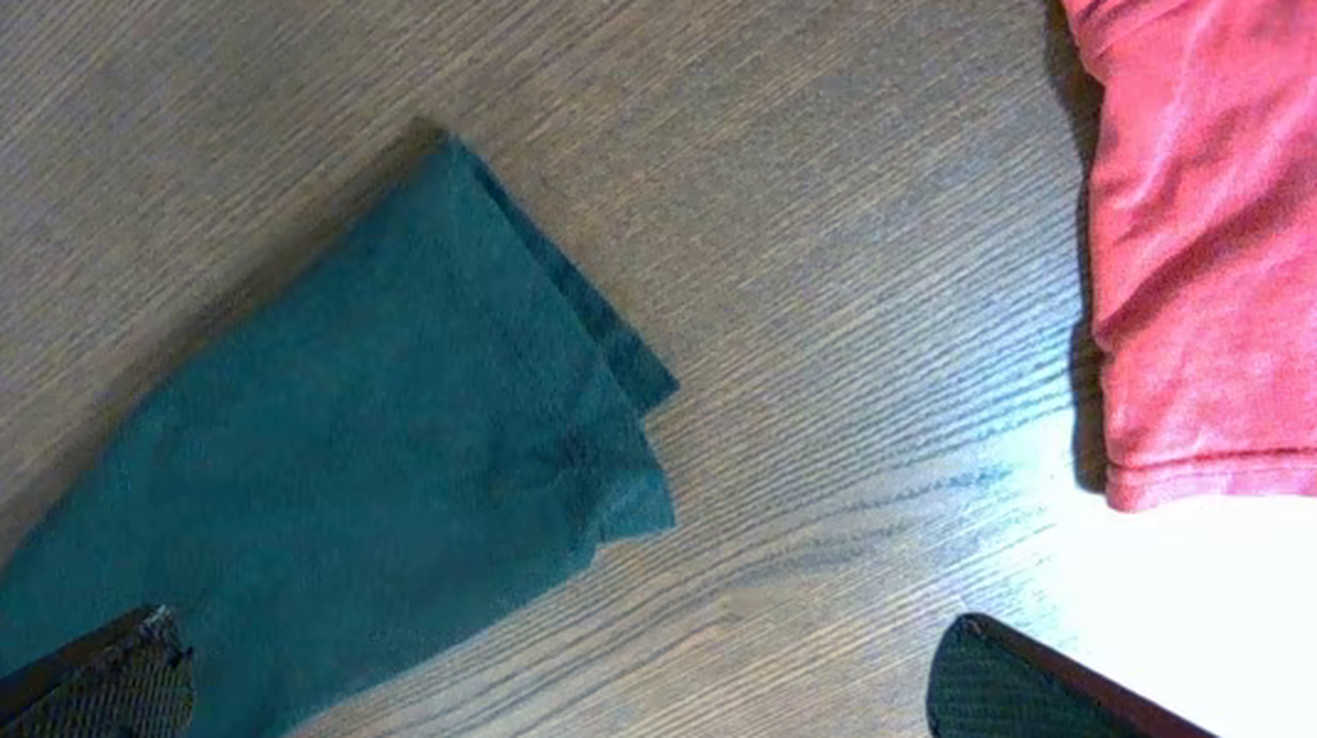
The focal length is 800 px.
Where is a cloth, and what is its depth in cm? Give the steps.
Pixel: (382, 468)
Opposite edges: (162, 387), (402, 670)
Size in pixels = √((402 − 162)² + (670 − 387)²) = 371 px
True size ≈ 13.2 cm
Depth = focal length × true size / size in pixels = 800 × 13.2 / 371 = 28.5 cm
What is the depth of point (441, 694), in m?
0.293
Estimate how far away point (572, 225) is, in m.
0.253
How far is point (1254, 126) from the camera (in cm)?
21.2
